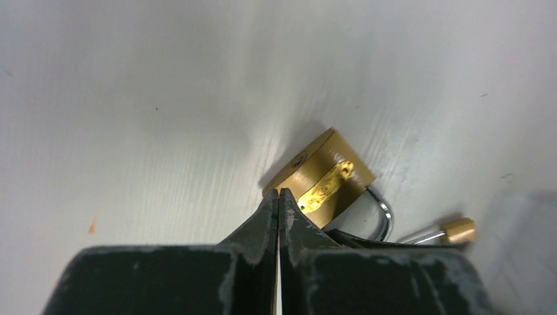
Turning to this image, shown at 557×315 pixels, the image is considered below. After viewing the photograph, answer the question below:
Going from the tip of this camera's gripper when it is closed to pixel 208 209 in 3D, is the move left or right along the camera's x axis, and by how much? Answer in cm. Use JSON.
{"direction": "left", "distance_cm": 5.1}

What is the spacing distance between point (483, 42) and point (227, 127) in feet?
0.642

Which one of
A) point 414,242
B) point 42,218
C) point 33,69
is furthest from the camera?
point 414,242

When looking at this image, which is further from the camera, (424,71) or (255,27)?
(424,71)

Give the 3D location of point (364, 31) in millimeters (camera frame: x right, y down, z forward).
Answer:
(54, -84, 187)

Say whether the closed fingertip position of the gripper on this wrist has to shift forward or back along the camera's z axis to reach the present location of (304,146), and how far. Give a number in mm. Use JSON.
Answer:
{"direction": "forward", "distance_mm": 52}

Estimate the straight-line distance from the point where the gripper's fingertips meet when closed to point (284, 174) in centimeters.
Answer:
4.4

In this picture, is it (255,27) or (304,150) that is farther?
(304,150)

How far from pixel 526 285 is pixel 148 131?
39.1 cm

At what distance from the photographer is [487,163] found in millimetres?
239

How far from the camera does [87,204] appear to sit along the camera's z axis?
18.3cm

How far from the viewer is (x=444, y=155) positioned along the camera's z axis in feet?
0.749

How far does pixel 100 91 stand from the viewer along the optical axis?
0.166 metres

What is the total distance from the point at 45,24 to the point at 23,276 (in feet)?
0.531

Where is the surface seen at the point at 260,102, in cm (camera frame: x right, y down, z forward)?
(-1.5, -3.7, 18.7)

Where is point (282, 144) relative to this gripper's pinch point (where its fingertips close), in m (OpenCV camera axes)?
(0.002, -0.029, 0.049)

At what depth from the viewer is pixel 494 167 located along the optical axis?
24.2cm

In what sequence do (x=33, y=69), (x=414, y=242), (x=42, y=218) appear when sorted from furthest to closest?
(x=414, y=242)
(x=42, y=218)
(x=33, y=69)

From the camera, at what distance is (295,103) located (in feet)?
0.629

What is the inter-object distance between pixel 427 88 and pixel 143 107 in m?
0.197

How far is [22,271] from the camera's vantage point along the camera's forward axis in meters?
0.187

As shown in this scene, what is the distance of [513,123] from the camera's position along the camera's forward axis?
233mm

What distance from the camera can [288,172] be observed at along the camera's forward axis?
0.622 ft

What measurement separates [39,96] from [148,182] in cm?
7.7

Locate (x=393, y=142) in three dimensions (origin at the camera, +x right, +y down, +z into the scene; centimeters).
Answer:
(8.4, -1.2, 21.5)

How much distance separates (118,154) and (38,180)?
0.050 meters

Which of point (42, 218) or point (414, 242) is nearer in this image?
point (42, 218)
